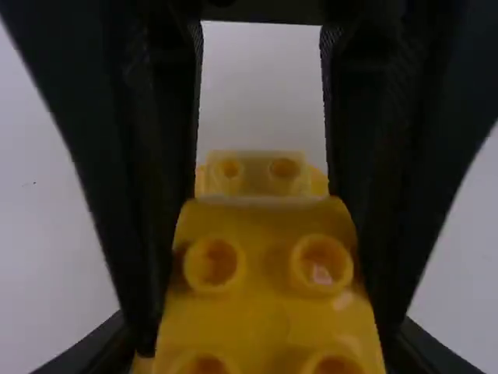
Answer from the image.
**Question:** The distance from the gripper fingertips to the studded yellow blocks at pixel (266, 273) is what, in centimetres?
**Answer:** The straight-line distance between the gripper tips and the studded yellow blocks at pixel (266, 273) is 4.7 centimetres.

